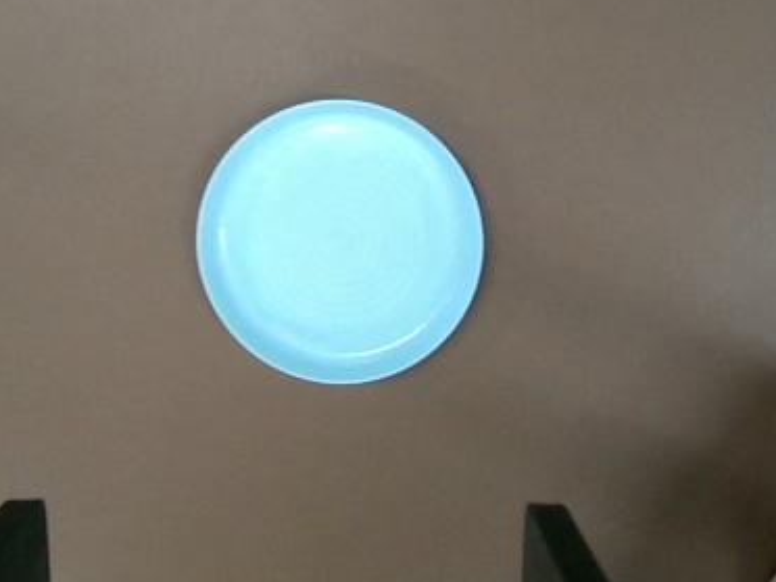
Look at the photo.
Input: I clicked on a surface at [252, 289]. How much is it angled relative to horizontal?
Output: 6 deg.
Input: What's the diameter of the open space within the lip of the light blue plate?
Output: 0.171 m.
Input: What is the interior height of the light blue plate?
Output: 0.010 m.
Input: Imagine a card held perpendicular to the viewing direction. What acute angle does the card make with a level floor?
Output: 11 deg.
